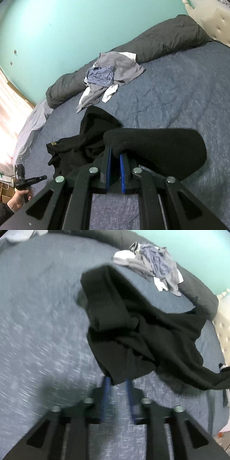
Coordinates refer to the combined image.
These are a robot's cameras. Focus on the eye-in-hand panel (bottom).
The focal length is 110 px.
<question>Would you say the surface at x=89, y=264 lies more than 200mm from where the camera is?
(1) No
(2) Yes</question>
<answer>(2)</answer>
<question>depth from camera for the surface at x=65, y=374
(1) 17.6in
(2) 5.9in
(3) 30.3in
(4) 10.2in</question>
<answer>(2)</answer>
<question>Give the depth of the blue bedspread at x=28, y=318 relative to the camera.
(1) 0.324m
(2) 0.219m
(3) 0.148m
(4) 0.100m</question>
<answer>(3)</answer>
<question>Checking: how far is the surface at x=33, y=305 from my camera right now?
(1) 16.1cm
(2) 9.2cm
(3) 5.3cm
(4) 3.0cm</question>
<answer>(1)</answer>
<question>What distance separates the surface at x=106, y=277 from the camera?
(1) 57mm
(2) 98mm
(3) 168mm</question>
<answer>(3)</answer>
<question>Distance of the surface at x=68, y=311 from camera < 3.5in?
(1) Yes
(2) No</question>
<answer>(2)</answer>
